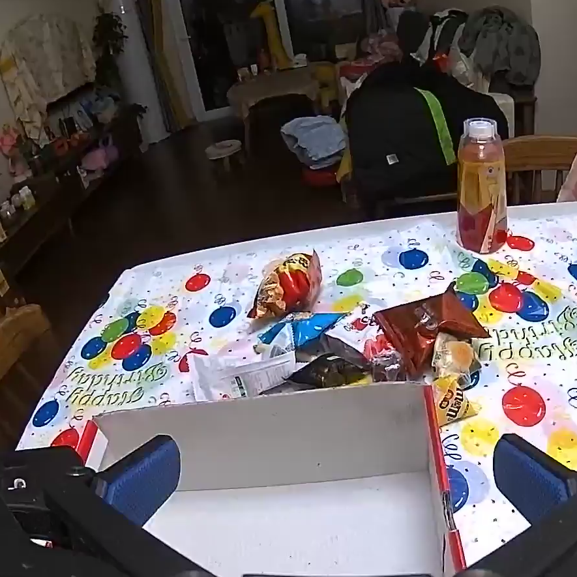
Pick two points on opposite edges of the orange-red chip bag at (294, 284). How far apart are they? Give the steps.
Physical size ≈ 7.5 cm
Opposite edges: (259, 287), (320, 283)
Size in pixels = √((320 - 259)² + (287 - 283)²) = 61 px
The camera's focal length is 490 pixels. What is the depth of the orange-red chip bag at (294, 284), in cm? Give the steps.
Distance = focal length · physical size / size in pixels = 490 · 7.5 / 61 = 60.2 cm
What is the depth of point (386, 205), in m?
2.210
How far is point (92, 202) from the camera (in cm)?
335.8
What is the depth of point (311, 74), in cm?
366.8
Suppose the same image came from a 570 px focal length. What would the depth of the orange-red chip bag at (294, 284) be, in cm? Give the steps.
Distance = focal length · physical size / size in pixels = 570 · 7.5 / 61 = 70.1 cm
